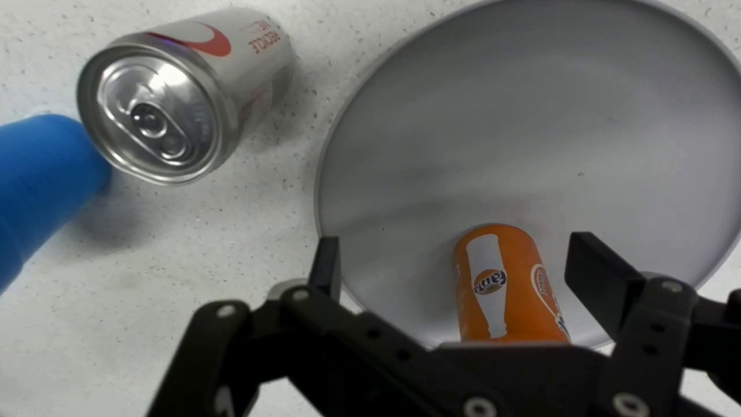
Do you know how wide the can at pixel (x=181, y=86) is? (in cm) 5.7 centimetres
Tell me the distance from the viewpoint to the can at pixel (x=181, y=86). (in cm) 14.8 centimetres
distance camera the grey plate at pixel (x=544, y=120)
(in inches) 9.7 inches
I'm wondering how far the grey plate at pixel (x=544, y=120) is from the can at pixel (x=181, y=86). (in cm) 19.4 centimetres
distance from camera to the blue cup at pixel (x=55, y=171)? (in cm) 24.1 centimetres
